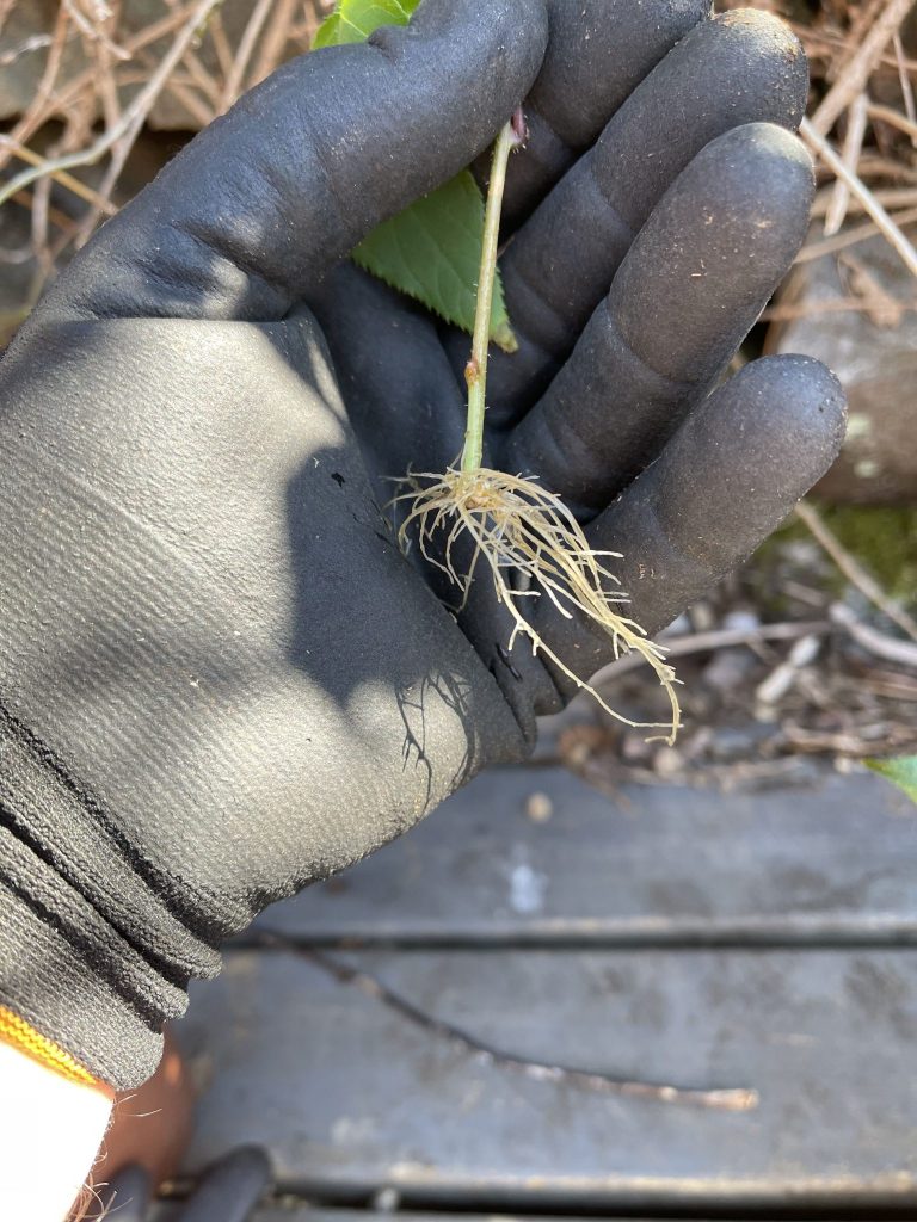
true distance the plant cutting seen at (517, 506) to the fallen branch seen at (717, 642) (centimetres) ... 15.7
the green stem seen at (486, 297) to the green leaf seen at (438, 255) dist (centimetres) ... 1.6
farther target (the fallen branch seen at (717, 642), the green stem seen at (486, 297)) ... fallen branch
